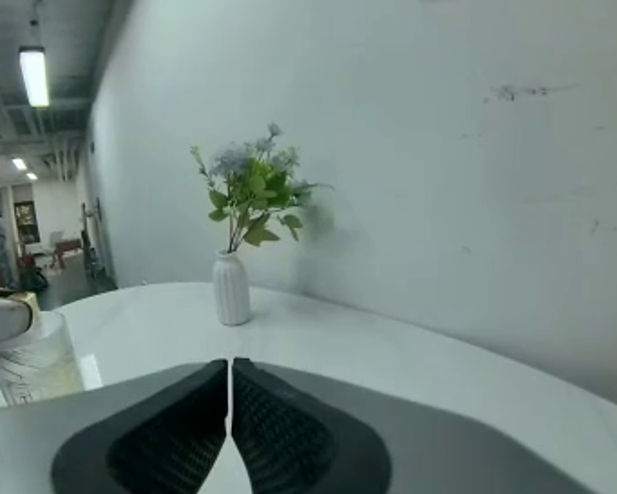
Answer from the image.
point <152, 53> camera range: 86.1 cm.
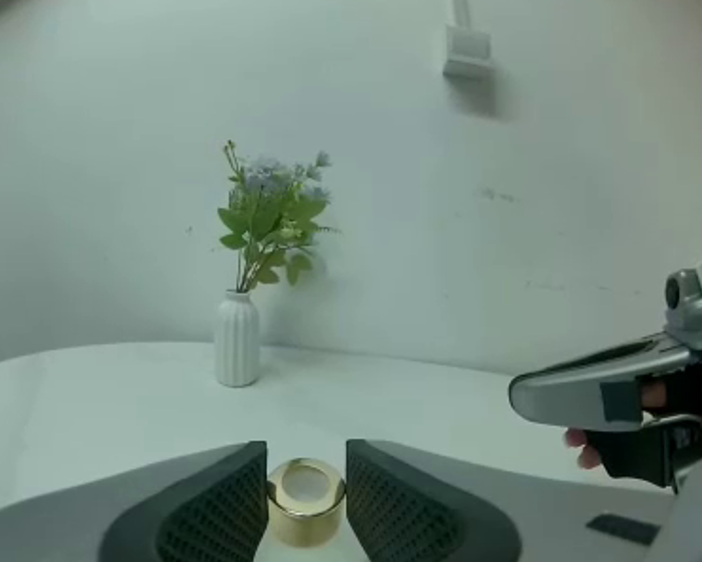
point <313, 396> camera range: 33.7 cm.
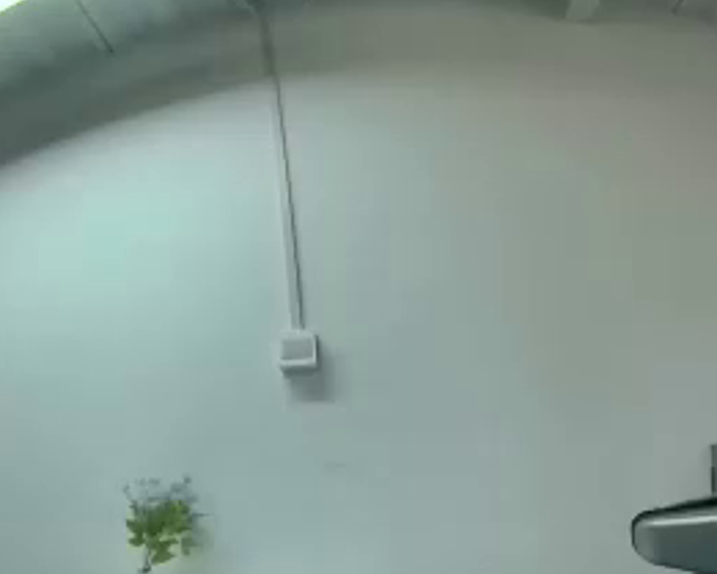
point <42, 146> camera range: 120.5 cm.
